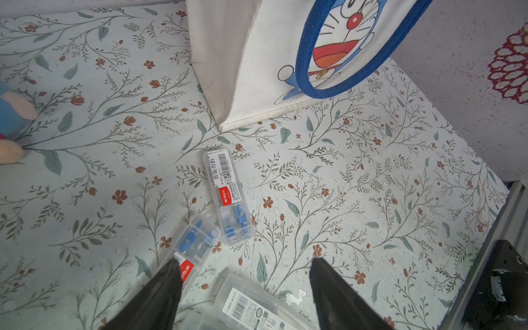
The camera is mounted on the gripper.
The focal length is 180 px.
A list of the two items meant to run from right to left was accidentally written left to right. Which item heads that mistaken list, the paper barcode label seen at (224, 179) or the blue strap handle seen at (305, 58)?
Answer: the paper barcode label
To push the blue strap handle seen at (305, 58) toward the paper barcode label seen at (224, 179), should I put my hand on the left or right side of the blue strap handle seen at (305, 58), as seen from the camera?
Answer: right
